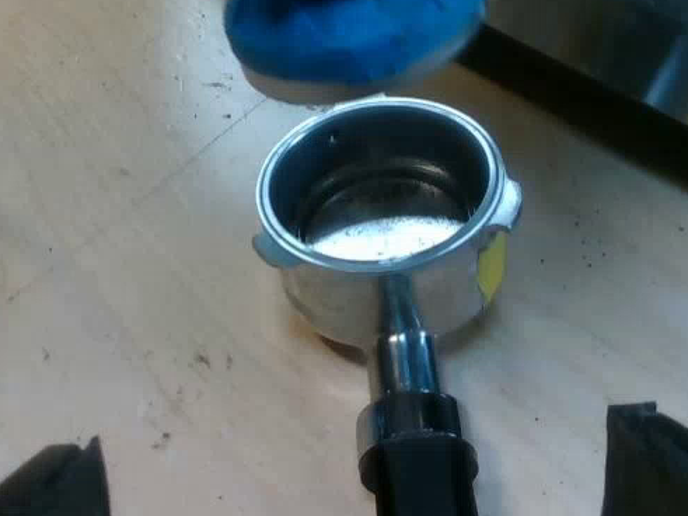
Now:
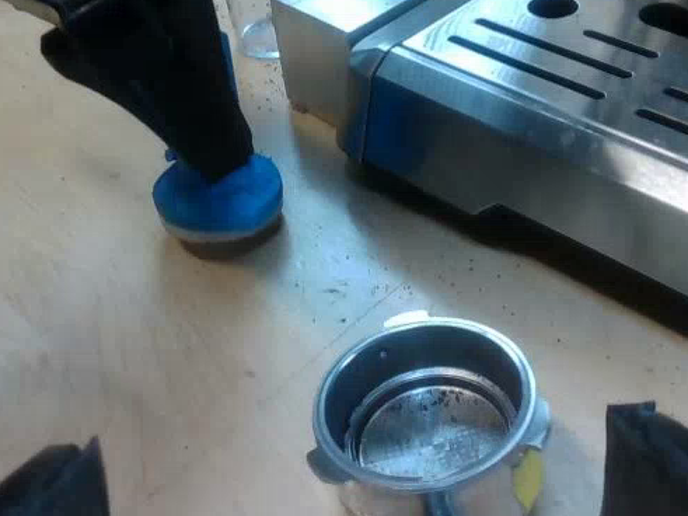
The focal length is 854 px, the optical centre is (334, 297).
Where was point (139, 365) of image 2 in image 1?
out of view
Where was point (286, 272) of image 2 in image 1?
[165, 65]
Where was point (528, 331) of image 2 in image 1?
hidden
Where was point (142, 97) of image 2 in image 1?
out of view
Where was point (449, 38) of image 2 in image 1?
out of view
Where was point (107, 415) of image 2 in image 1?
out of view
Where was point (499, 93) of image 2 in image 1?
out of view
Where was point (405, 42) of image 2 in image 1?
out of view
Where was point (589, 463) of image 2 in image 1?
hidden
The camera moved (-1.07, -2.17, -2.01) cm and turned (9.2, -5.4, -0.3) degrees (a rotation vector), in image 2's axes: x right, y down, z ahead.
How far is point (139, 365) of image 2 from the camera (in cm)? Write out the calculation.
Same point in image 1: out of view, so can't triangulate
Estimated depth ≈ 30.1 cm
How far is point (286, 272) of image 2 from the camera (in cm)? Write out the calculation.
Same point in image 1: (165, 65)
Lens distortion: small
With the camera's turn undone = (165, 65) rotated by (-9.2, 5.4, 0.3) degrees = (252, 209)
Parallax in y = 209 - 272 = -63 px
Pixels from centre = 209 - 297 = -88 px
Depth = (focal length · move down - pixels from centre · move ahead) / parallax = (854 · (-2.17) - (-88) · (-2.01)) / (-63) = (-1853.18 - 176.88) / (-63) = -2030.06 / (-63) = 32.2 cm
